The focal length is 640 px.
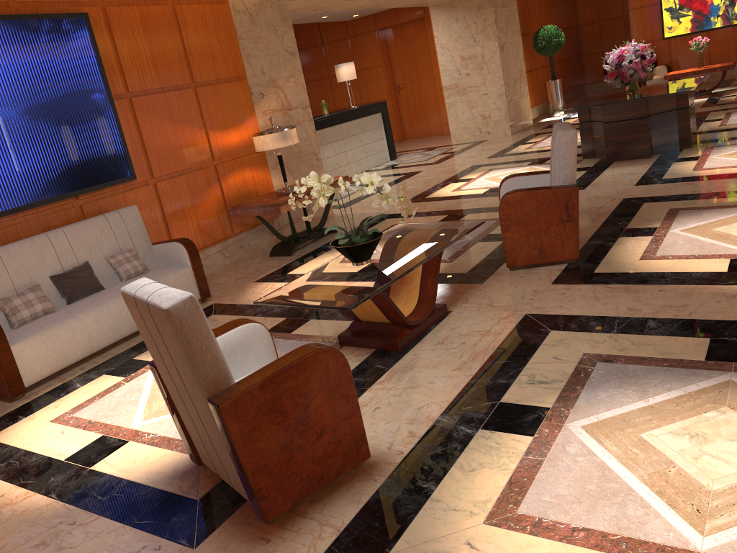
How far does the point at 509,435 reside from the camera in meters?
2.71

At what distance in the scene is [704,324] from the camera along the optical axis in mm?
3325

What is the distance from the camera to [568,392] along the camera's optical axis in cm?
295

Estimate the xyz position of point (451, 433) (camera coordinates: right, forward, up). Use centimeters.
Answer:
(37, 281, -81)

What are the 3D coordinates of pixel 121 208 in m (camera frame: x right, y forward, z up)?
(-2.12, 5.47, 0.36)

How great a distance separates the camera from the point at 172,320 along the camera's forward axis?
2217 millimetres

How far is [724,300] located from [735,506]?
5.77 ft

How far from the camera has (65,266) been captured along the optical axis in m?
4.95

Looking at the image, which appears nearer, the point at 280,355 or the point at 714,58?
the point at 280,355

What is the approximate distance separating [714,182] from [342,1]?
224 inches

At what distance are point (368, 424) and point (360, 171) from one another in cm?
897

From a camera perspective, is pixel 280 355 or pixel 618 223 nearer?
pixel 280 355

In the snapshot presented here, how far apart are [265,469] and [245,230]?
4.85 meters

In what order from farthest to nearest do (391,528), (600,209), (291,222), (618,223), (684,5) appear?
(684,5) > (291,222) > (600,209) > (618,223) > (391,528)

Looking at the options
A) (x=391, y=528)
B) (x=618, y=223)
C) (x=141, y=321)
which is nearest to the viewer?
(x=391, y=528)

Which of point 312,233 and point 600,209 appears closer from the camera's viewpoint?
point 600,209

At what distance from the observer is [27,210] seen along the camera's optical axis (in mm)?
5029

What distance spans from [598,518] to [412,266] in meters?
1.79

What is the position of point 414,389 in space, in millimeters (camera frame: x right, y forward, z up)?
(238, 3272, -712)

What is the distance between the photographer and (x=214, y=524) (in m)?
2.53

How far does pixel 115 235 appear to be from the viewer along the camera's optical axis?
5.33 metres

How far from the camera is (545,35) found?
13.7 metres

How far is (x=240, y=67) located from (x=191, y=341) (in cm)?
533
